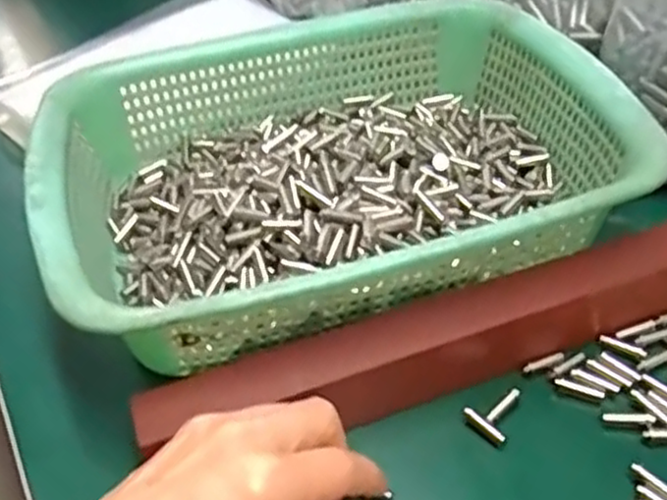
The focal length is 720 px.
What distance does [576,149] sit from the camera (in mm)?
397

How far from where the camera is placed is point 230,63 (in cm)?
44.4

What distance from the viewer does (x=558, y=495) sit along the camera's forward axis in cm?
29.0

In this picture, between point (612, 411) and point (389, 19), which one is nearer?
point (612, 411)

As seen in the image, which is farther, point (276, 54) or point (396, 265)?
point (276, 54)

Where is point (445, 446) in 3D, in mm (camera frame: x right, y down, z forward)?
(48, 84, 311)

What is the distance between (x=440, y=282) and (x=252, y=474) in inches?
5.55

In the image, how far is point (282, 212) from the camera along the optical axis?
13.60 inches

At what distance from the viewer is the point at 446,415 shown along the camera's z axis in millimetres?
323

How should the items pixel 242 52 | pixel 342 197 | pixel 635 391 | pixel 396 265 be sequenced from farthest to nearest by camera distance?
pixel 242 52
pixel 342 197
pixel 635 391
pixel 396 265

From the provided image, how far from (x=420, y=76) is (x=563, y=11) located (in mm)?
97

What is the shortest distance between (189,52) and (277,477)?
29.5 cm

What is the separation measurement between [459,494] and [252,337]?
10.9 centimetres

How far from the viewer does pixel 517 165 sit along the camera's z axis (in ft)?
1.348

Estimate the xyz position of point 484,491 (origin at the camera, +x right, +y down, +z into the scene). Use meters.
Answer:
(0.061, 0.098, 0.294)

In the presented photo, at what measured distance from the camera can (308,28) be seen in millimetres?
448

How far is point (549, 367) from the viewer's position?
0.333 m

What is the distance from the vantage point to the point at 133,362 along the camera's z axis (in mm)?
352

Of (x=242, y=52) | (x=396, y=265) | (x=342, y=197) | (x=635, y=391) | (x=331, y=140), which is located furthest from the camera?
(x=242, y=52)

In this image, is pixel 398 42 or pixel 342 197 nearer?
pixel 342 197

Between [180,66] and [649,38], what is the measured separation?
0.266 meters

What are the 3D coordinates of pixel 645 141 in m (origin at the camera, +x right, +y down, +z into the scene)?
(0.147, -0.051, 0.341)

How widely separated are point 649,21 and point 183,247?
275mm
